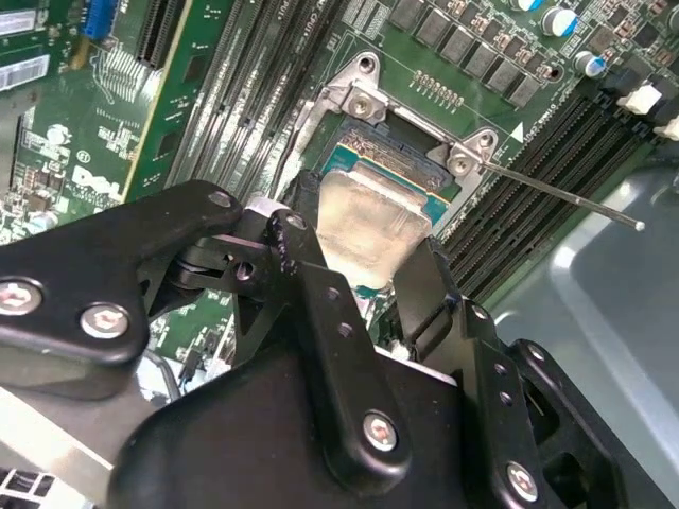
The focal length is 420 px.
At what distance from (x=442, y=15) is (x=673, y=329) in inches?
5.14

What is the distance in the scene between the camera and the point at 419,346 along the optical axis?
12.5 centimetres

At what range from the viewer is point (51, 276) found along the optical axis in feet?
0.204

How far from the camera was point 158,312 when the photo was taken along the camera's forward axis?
9.3 cm

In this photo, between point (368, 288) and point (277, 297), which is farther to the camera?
point (368, 288)

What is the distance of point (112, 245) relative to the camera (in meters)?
0.074

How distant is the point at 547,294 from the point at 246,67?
160 mm

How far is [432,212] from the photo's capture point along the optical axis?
0.491 feet

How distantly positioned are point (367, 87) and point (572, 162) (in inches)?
3.53

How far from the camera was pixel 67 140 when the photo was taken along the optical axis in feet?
0.547

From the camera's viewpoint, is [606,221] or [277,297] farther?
[606,221]

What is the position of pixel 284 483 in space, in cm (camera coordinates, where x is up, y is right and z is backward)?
(-3.1, -0.7, -5.6)

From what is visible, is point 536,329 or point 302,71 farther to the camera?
point 536,329

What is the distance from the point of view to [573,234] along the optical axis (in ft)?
0.628

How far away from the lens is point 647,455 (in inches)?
5.08

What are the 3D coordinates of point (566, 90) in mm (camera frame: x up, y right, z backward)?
(61, 86, -156)

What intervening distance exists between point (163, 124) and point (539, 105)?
0.137 m
